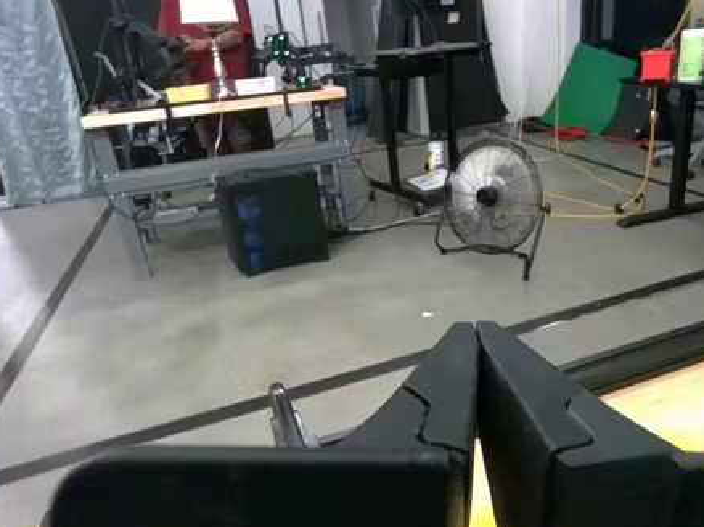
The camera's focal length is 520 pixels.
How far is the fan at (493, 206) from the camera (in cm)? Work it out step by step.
Physical span: about 52.0 cm
Endpoints: (480, 252), (514, 141)
Span in the image = sqrt((514 - 480)^2 + (252 - 141)^2) = 116 px
Depth = focal length * physical span / span in the image = 520 * 52.0 / 116 = 233.1 cm
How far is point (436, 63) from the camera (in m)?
3.129
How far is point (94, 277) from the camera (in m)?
2.677
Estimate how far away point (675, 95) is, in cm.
289.4
